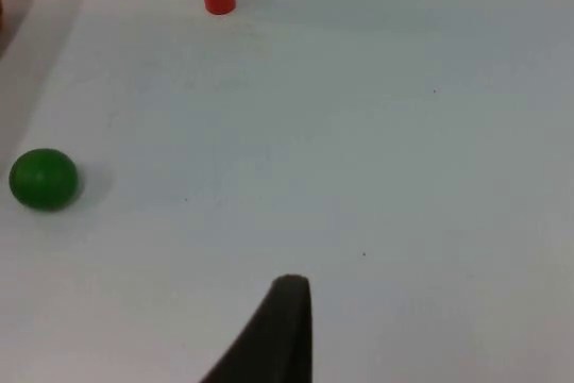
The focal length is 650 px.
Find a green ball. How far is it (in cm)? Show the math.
Position in the image: (44, 179)
Endpoints: (44, 148), (44, 211)
Size in the image = 211 - 148 = 63 px
Actual size: about 4.4 cm
Depth = focal length * actual size / size in the image = 650 * 4.4 / 63 = 45.4 cm
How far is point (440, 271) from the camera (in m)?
0.439
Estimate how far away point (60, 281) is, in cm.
43.6
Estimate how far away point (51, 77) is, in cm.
56.3
